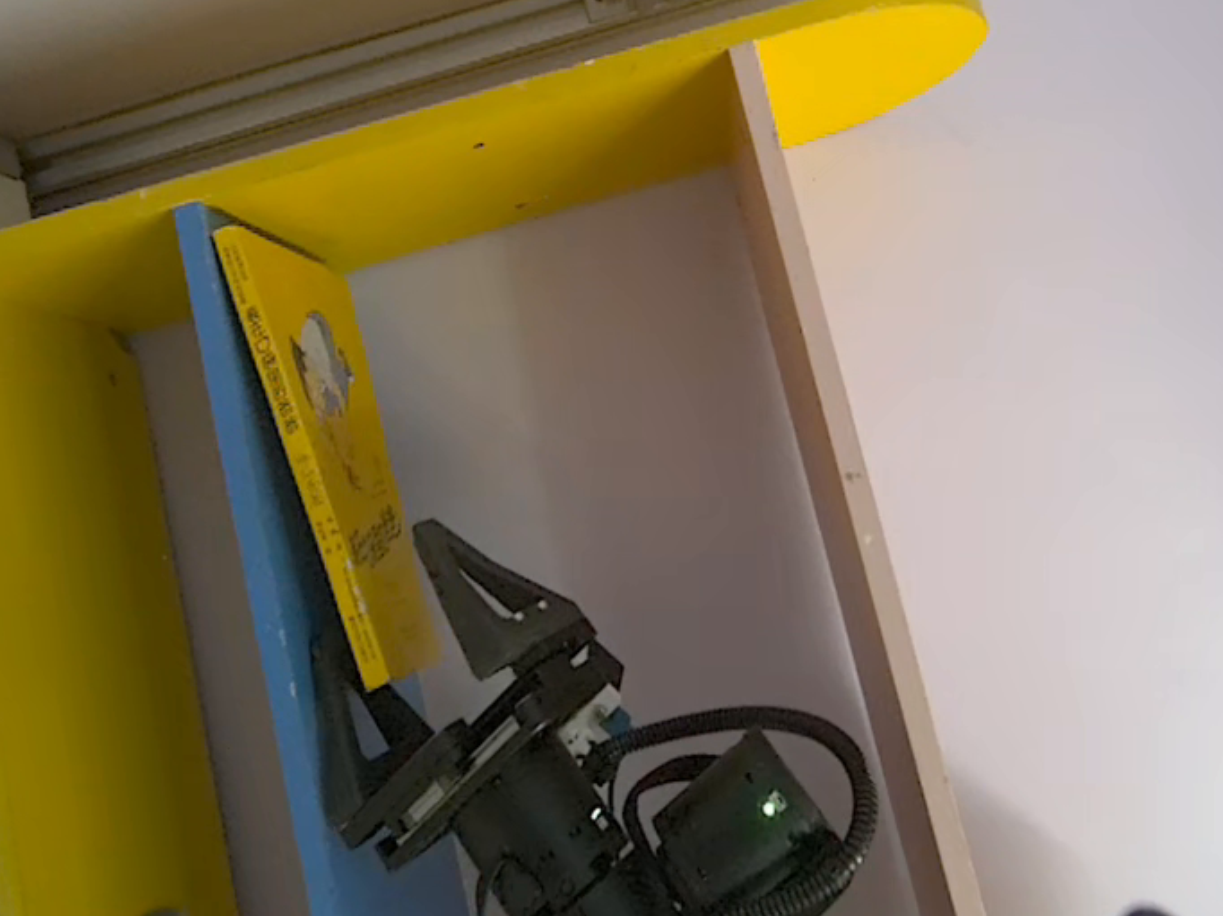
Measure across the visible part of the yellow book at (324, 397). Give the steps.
Physical size ≈ 22.0 cm
Opposite edges: (272, 239), (416, 673)
Apparent size = √((416 − 272)² + (673 − 239)²) = 457 px
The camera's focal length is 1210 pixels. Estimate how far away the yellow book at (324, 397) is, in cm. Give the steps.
Depth = focal length × physical size ÷ apparent size = 1210 × 22.0 ÷ 457 = 58.2 cm
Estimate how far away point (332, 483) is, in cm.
57.5
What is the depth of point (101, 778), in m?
0.608
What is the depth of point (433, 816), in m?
0.499
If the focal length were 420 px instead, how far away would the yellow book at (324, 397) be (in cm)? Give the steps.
Depth = focal length × physical size ÷ apparent size = 420 × 22.0 ÷ 457 = 20.2 cm
